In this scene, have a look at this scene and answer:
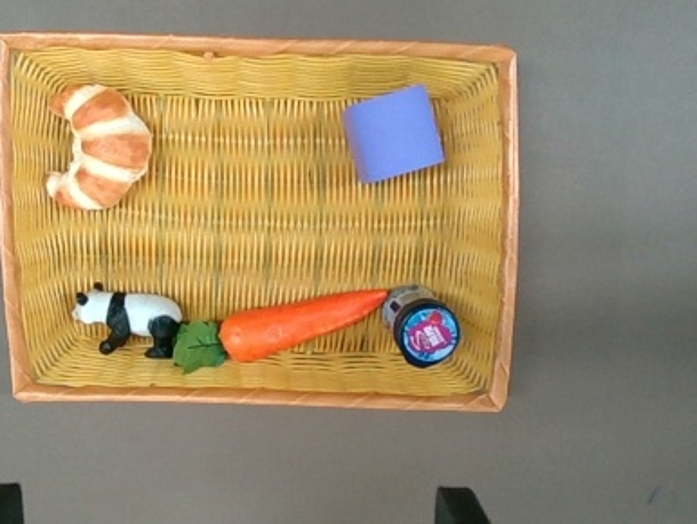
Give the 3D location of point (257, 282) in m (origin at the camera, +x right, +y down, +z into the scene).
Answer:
(-0.079, 0.018, 0.595)

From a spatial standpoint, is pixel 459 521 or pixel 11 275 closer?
pixel 459 521

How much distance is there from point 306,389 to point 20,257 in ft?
0.82

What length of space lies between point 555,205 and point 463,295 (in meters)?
0.12

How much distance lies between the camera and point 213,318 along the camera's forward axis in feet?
1.95

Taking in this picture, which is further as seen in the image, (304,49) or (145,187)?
(145,187)

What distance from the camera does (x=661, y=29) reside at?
2.009 feet

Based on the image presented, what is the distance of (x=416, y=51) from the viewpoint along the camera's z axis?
1.728 feet

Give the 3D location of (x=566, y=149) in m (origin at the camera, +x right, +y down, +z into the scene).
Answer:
(0.183, -0.096, 0.616)

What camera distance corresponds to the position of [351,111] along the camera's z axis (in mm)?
534

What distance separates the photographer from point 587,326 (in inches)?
25.18

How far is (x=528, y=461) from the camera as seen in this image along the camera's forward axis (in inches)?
25.62

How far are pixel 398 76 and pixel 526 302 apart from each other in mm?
227

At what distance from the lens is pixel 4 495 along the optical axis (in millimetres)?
135

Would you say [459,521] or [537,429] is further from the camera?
[537,429]

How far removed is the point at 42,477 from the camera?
602 mm

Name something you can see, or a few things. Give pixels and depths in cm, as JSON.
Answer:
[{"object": "orange-yellow tray", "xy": [251, 49], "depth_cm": 51.8}]

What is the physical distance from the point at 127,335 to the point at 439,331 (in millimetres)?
252
